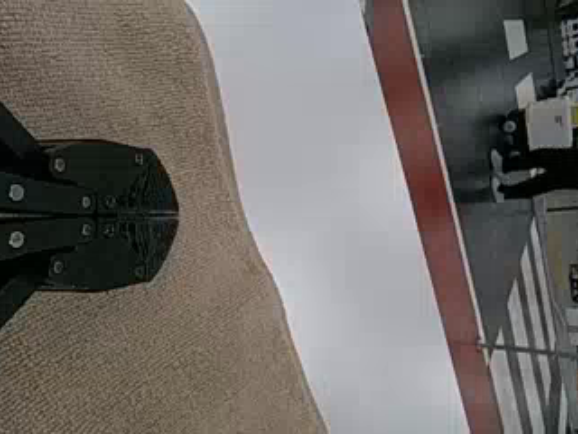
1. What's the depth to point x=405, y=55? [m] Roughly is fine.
2.57 m
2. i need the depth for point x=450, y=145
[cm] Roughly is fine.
310 cm
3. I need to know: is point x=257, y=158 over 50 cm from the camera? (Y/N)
N
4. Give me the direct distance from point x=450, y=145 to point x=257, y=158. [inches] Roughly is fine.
124 in
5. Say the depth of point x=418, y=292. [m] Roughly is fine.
0.47 m
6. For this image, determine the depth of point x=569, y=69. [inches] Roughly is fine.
456 in
